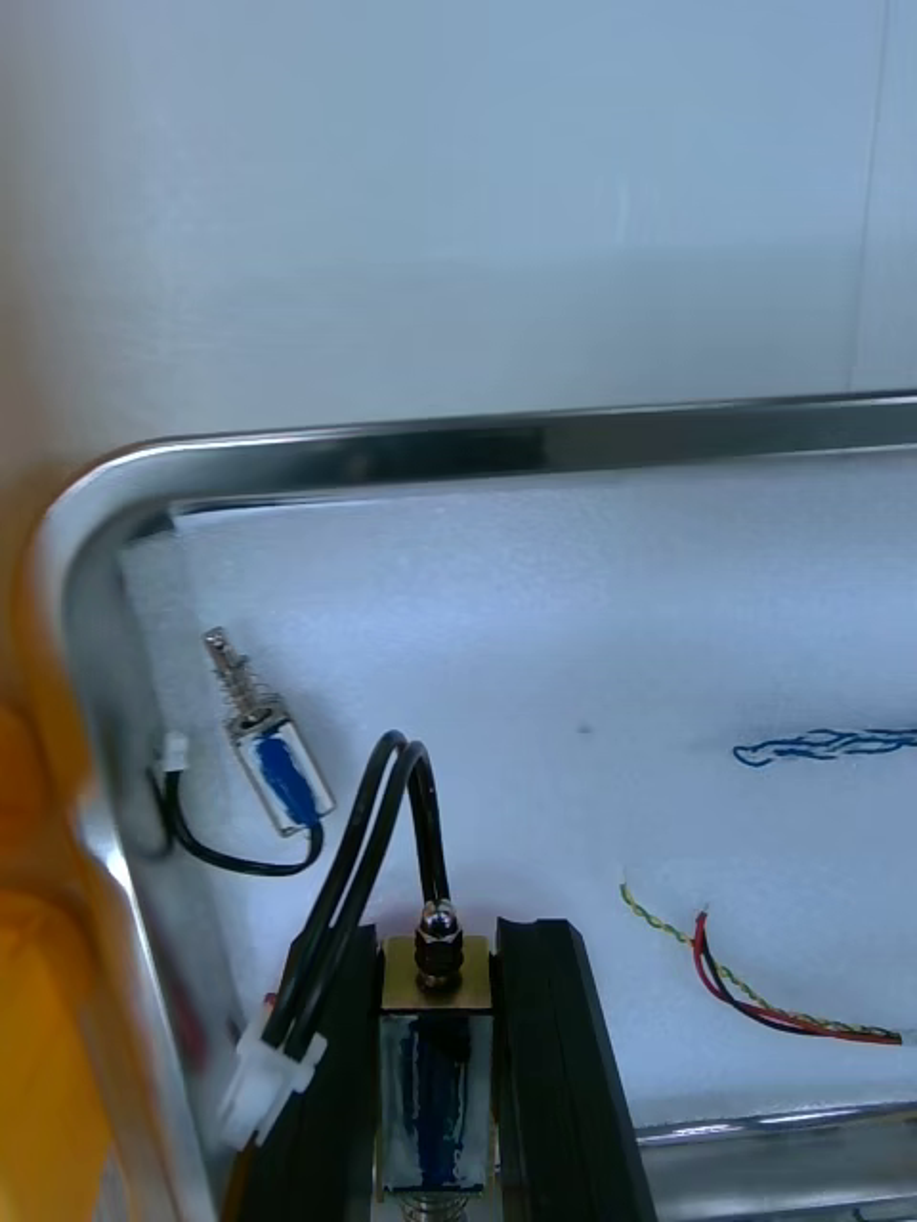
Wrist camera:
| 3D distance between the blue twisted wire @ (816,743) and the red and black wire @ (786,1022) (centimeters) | 10.2 |
